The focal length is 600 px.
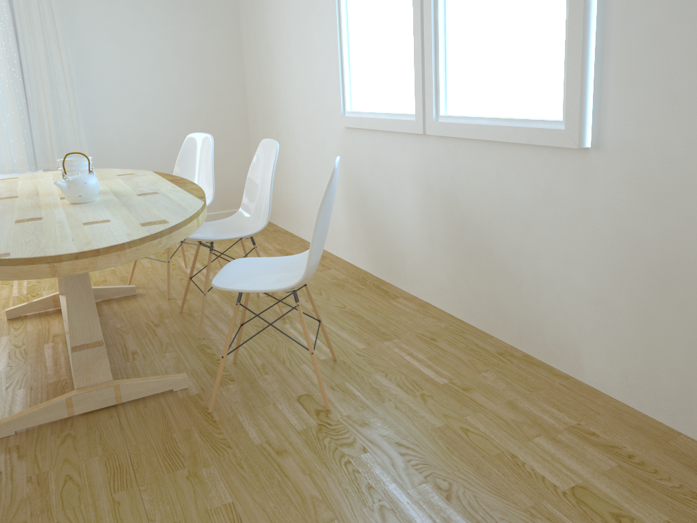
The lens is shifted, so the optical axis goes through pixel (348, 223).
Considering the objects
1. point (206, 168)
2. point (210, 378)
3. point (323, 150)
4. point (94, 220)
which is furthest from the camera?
point (323, 150)

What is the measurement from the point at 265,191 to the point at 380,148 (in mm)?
733

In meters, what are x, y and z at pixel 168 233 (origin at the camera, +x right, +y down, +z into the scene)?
(-0.60, 0.03, 2.00)

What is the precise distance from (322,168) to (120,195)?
1.71 metres

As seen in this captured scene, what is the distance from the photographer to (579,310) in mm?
2277

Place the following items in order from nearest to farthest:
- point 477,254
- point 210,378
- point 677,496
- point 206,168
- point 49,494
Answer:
point 677,496, point 49,494, point 210,378, point 477,254, point 206,168

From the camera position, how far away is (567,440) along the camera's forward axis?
195 centimetres

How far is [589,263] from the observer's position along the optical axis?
2201 mm

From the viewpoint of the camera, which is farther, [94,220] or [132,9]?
[132,9]

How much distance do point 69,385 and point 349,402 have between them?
3.90 feet

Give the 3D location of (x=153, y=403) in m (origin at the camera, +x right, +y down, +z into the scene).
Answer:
(-0.75, 0.69, 2.32)

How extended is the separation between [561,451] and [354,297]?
161 centimetres

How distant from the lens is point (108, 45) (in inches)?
188

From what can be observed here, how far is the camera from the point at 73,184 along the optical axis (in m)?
2.47

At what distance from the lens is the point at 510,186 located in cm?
251

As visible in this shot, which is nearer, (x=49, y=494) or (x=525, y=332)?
(x=49, y=494)

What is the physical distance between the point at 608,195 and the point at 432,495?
1.15 meters

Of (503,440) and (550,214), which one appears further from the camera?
(550,214)

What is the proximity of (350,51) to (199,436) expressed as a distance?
7.79 ft

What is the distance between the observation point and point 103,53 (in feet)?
15.6

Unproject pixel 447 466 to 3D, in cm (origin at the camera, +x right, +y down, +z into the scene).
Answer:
(30, 75, 185)

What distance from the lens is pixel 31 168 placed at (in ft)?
14.9

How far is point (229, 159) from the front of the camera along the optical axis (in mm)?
5381
